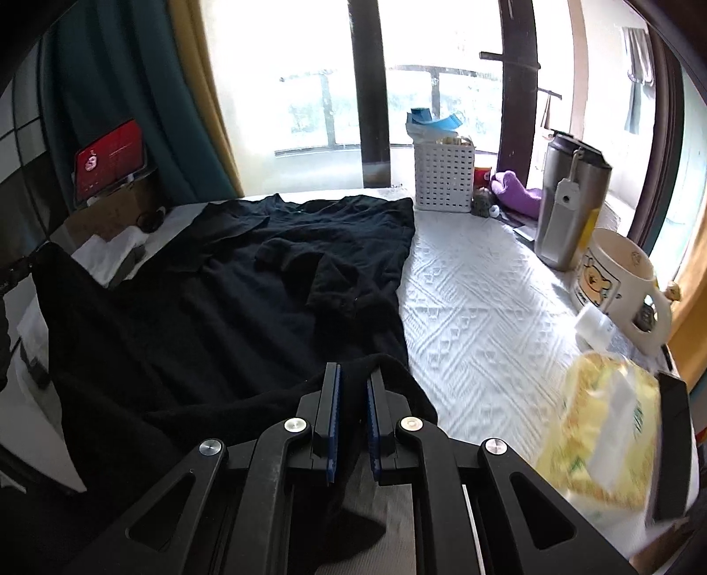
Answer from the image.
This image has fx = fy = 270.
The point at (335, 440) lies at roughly 7.3 cm from the camera.
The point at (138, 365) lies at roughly 23.2 cm from the camera.
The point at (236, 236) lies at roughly 38.5 cm from the camera.
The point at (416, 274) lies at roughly 30.5 cm from the camera.
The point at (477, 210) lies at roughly 38.9 cm from the camera.
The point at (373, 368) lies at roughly 11.5 cm from the camera.
